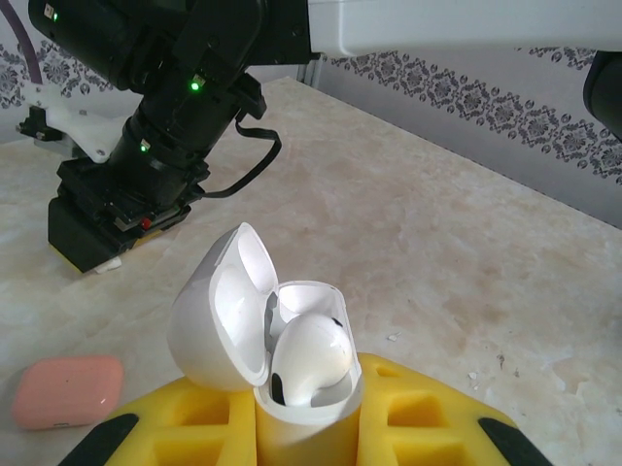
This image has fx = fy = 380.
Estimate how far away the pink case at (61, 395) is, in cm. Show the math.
Physical span ≈ 4.5 cm
Edge pixels: (58, 357), (65, 426)
Apparent span = √((65 - 58)² + (426 - 357)²) = 69 px
Distance = focal length · physical span / apparent span = 380 · 4.5 / 69 = 24.8 cm
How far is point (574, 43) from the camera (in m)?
0.189
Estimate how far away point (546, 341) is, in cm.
36.9
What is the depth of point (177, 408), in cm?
6.5
